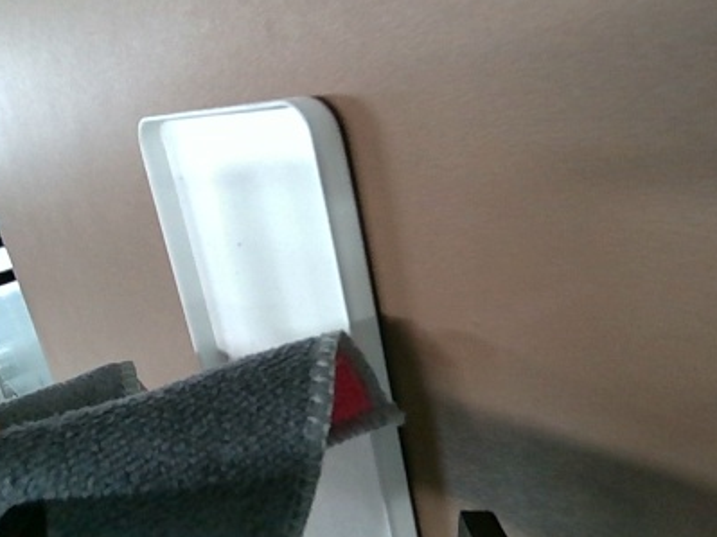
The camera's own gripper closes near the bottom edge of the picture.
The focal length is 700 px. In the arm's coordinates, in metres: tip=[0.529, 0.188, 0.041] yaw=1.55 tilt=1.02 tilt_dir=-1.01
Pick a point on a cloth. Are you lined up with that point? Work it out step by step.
Cloth: pixel (175, 489)
Going straight down, the gripper lands at: (254, 522)
Error right in the picture ≈ 0.001 m
Error up in the picture ≈ 0.027 m
Picture right, in the arm's axes = (cos(yaw), sin(yaw)) = (cos(1.55), sin(1.55)) = (0.021, 1.000)
Picture up, in the arm's axes = (-sin(yaw), cos(yaw)) = (-1.000, 0.021)
Move = error right * picture right + error up * picture up = 0.001 * (0.021, 1.000) + 0.027 * (-1.000, 0.021) = (-0.027, 0.002) m
Target = tip + move = (0.529, 0.188) + (-0.027, 0.002) = (0.502, 0.190) m
Distance to move = sqrt((-0.027)^2 + 0.002^2) = 0.027 m
Lined up (within 0.02 m)? 0.027 >= 0.02, so no
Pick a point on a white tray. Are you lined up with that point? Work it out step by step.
White tray: pixel (250, 184)
Going straight down, the gripper lands at: (254, 522)
Error right in the picture ≈ -0.063 m
Error up in the picture ≈ 0.050 m
Picture right, in the arm's axes = (cos(yaw), sin(yaw)) = (cos(1.55), sin(1.55)) = (0.021, 1.000)
Picture up, in the arm's axes = (-sin(yaw), cos(yaw)) = (-1.000, 0.021)
Move = error right * picture right + error up * picture up = -0.063 * (0.021, 1.000) + 0.050 * (-1.000, 0.021) = (-0.051, -0.062) m
Target = tip + move = (0.529, 0.188) + (-0.051, -0.062) = (0.478, 0.126) m
Distance to move = sqrt((-0.051)^2 + (-0.062)^2) = 0.080 m
Lined up (within 0.02 m)? 0.080 >= 0.02, so no
